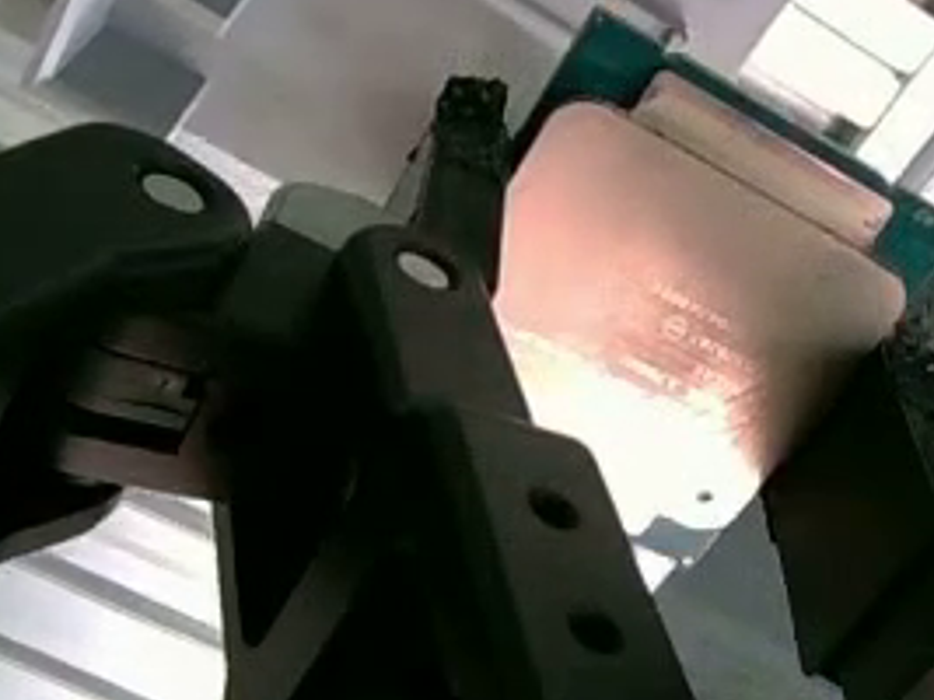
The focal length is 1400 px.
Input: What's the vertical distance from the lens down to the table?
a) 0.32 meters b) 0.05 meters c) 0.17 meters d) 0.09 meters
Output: a) 0.32 meters
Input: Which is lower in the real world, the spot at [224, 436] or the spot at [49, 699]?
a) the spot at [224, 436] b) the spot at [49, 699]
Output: b) the spot at [49, 699]
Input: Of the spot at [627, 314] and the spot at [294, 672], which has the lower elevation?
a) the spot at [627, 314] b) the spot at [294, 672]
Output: a) the spot at [627, 314]
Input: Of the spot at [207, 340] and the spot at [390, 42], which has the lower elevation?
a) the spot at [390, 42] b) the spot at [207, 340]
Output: a) the spot at [390, 42]
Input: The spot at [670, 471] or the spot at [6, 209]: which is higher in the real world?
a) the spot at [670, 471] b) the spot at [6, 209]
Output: b) the spot at [6, 209]
